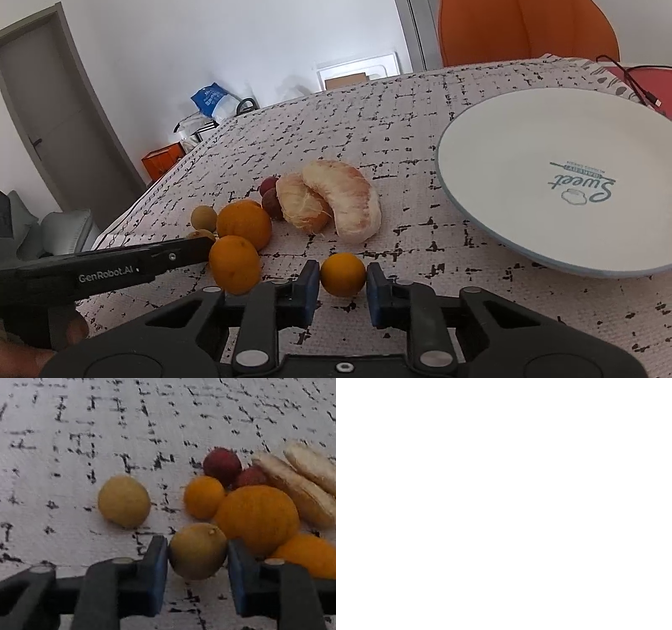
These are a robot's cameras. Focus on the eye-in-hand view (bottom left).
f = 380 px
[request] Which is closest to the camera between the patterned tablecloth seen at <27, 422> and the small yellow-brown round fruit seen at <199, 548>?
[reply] the small yellow-brown round fruit
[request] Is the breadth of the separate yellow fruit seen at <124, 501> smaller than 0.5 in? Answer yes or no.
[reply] no
